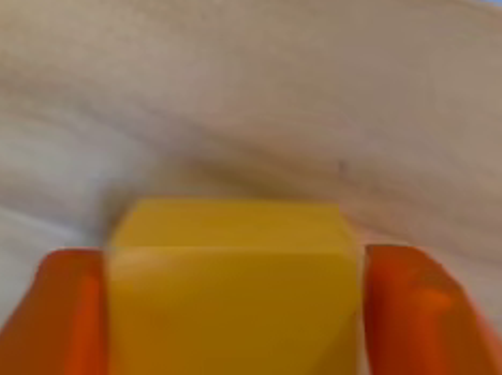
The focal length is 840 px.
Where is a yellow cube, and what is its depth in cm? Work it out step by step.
Location: (232, 296)
Edges: (110, 342), (357, 342)
Apparent span = 357 - 110 = 247 px
Actual span ~ 3.9 cm
Depth = focal length * actual span / apparent span = 840 * 3.9 / 247 = 13.3 cm
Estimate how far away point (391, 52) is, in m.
0.16
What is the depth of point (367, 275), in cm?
13.8
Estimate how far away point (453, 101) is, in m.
0.16
